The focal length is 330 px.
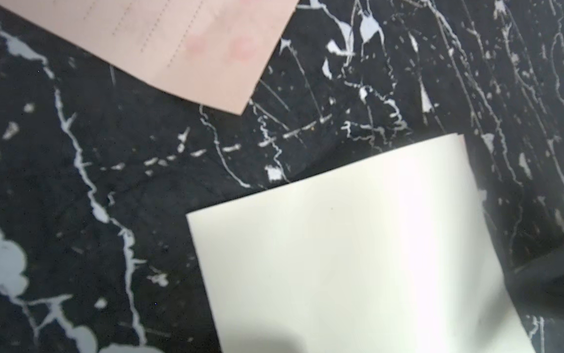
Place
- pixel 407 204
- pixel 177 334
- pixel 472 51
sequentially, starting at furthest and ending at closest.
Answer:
pixel 472 51 → pixel 407 204 → pixel 177 334

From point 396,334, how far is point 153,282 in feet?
0.248

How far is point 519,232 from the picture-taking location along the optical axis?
12.3 cm

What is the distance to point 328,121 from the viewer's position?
0.364 ft

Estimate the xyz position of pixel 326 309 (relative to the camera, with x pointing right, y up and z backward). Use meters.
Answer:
(0.014, -0.038, -0.099)

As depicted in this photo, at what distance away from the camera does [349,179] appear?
10.8cm

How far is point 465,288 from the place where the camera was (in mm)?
111

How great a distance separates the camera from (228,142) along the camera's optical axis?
10.2cm

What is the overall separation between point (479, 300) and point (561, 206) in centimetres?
6.0

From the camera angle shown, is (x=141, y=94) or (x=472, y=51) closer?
(x=141, y=94)

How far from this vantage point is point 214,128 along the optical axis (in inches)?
4.00

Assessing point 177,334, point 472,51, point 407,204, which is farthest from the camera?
point 472,51

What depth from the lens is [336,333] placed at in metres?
0.098

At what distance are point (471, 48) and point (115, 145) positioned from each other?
13.5 centimetres

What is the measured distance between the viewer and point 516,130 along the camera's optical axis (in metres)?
0.131

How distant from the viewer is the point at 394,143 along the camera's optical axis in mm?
116

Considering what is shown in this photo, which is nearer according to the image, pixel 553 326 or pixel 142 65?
pixel 142 65

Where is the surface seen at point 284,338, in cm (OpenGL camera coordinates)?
(0.1, -4.5, -9.5)

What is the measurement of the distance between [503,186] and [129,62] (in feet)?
0.453

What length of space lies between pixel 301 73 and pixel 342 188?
0.038 metres

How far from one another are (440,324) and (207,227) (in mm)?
83

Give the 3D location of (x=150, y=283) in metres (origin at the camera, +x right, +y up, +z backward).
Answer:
(-0.035, -0.027, -0.091)

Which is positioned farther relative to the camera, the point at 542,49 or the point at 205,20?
the point at 542,49
